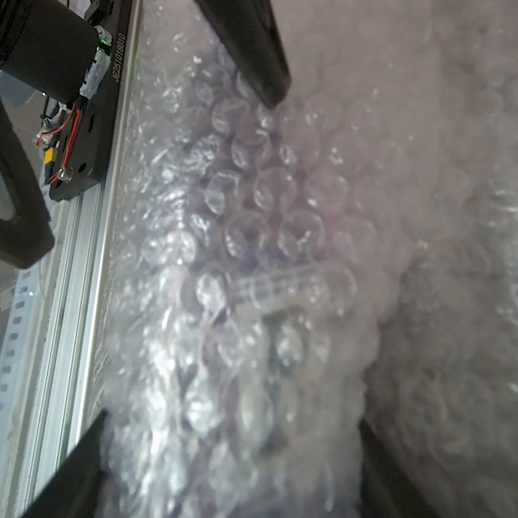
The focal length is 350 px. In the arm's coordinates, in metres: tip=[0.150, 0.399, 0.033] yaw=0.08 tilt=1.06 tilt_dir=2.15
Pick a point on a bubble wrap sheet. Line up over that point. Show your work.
Bubble wrap sheet: pixel (487, 187)
Spot straight below the gripper: (272, 412)
Gap right in the image ≈ 0.068 m
Gap up in the image ≈ 0.048 m
Image right, in the arm's axes = (cos(yaw), sin(yaw)) = (cos(0.08), sin(0.08)) = (0.997, 0.080)
Image up, in the arm's axes = (-sin(yaw), cos(yaw)) = (-0.080, 0.997)
Move = gap right · image right + gap up · image up = 0.068 · (0.997, 0.080) + 0.048 · (-0.080, 0.997) = (0.064, 0.053) m
Target = tip + move = (0.150, 0.399) + (0.064, 0.053) = (0.214, 0.452) m
Distance to move = √(0.064² + 0.053²) = 0.083 m
Already lined up (within 0.02 m)? 0.083 ≥ 0.02, so no
